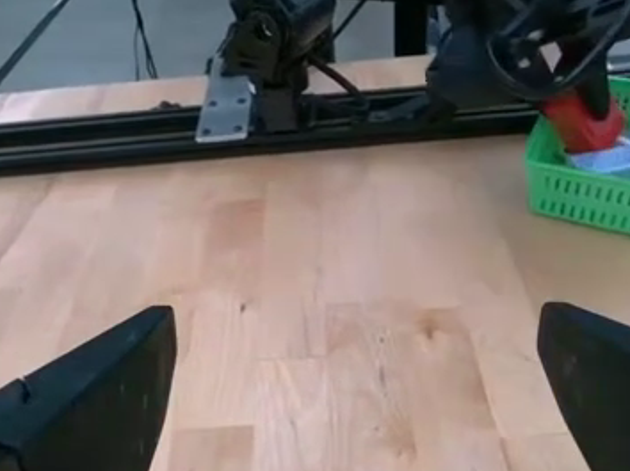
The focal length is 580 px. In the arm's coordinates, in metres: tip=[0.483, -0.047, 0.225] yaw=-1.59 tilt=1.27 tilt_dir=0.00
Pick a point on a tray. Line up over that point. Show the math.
Tray: pixel (604, 203)
Where the gripper would land: below the picture
Offset right in the picture ≈ 0.197 m
Offset up in the picture ≈ 0.266 m
Picture right, in the arm's axes = (cos(yaw), sin(yaw)) = (cos(-1.59), sin(-1.59)) = (-0.019, -1.000)
Picture up, in the arm's axes = (-sin(yaw), cos(yaw)) = (1.000, -0.019)
Move = offset right × picture right + offset up × picture up = 0.197 × (-0.019, -1.000) + 0.266 × (1.000, -0.019) = (0.262, -0.202) m
New position = tip + move = (0.483, -0.047) + (0.262, -0.202) = (0.745, -0.249) m
Distance to move = √(0.262² + (-0.202)²) = 0.331 m
Lined up before the move (within 0.02 m)? 0.331 ≥ 0.02, so no
